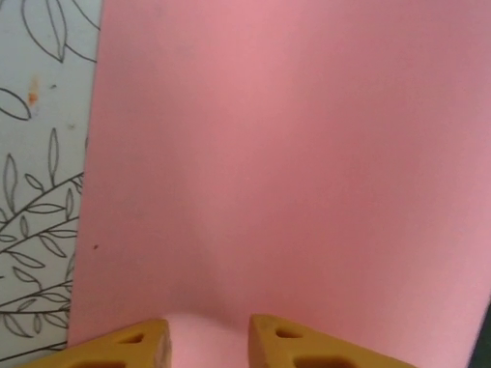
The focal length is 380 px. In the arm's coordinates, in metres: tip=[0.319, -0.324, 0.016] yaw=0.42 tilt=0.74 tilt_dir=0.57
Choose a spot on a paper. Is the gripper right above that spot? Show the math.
Paper: at (282, 155)
Where the gripper would land: (196, 326)
Gap right in the picture ≈ 0.027 m
Gap up in the picture ≈ 0.041 m
Picture right, in the arm's axes = (cos(yaw), sin(yaw)) = (cos(0.42), sin(0.42)) = (0.913, 0.408)
Picture up, in the arm's axes = (-sin(yaw), cos(yaw)) = (-0.408, 0.913)
Move = gap right × picture right + gap up × picture up = 0.027 × (0.913, 0.408) + 0.041 × (-0.408, 0.913) = (0.008, 0.048) m
New position = tip + move = (0.319, -0.324) + (0.008, 0.048) = (0.327, -0.276) m
Distance to move = √(0.008² + 0.048²) = 0.049 m
Lined up (within 0.02 m)? 0.049 ≥ 0.02, so no
